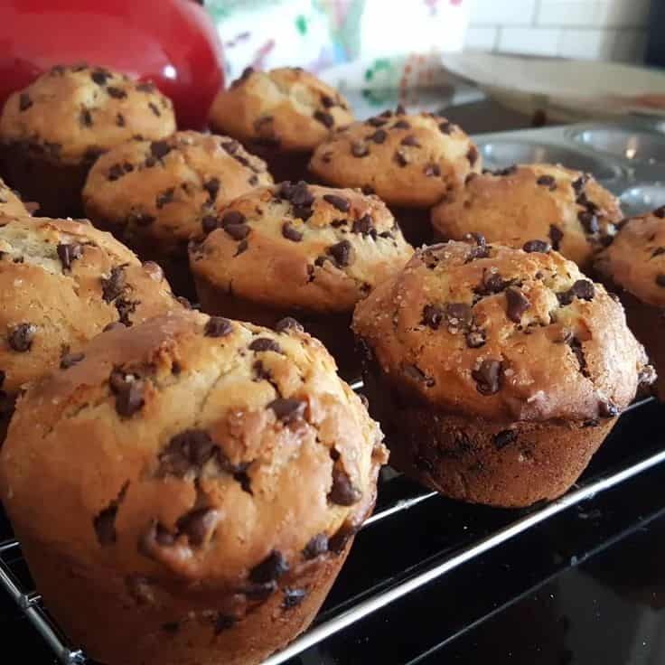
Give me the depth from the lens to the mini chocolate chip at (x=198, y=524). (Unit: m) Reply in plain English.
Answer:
About 0.255 m.
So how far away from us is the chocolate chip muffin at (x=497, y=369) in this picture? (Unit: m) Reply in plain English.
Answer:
Roughly 0.311 m from the viewpoint.
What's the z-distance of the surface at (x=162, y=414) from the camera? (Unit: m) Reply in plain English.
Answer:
I'd say 0.268 m.
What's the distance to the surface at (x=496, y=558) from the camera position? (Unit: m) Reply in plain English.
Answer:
It's roughly 0.333 m from the lens.
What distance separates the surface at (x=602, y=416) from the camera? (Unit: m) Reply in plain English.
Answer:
It's 0.315 m away.
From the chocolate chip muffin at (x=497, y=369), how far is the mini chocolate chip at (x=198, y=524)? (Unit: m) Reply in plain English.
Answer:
It comes to 0.093 m.
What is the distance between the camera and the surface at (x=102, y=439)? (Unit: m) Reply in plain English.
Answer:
It's about 0.265 m away.
